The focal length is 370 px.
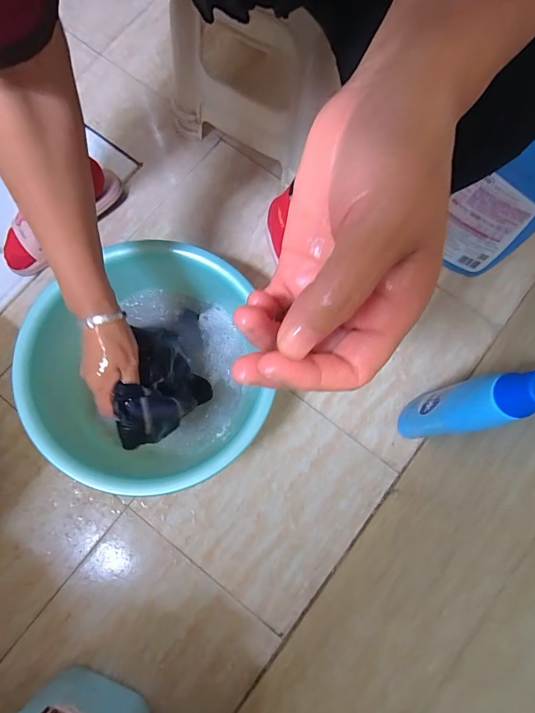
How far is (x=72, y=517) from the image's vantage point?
52.6 cm

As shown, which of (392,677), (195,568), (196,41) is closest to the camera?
(392,677)

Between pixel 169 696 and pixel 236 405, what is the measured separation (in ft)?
1.366

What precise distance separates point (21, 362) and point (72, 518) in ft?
0.821

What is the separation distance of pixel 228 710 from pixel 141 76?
107.9 cm

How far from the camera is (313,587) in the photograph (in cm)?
52.1

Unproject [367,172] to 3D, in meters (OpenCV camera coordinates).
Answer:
(0.033, -0.062, 0.138)

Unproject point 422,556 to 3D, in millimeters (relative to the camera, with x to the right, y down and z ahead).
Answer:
(163, 216, 391)

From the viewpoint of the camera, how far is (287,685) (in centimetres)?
41.9

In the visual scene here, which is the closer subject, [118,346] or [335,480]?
[118,346]

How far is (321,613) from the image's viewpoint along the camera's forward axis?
0.476 m

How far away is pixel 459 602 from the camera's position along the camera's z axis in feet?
1.015

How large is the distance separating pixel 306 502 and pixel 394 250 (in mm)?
502

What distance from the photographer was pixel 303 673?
0.408 m

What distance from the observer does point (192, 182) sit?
27.57 inches

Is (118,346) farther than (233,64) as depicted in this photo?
No

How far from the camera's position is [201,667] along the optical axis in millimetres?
475

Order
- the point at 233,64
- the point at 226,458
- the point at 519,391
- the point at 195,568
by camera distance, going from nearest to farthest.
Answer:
the point at 519,391
the point at 226,458
the point at 195,568
the point at 233,64

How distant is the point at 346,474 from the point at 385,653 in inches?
10.46

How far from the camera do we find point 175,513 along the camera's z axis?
538 millimetres

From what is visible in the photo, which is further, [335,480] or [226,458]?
[335,480]

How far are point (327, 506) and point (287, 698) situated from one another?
24.4 centimetres

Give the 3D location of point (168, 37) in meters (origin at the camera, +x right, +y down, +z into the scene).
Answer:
(-0.199, -0.611, 0.777)
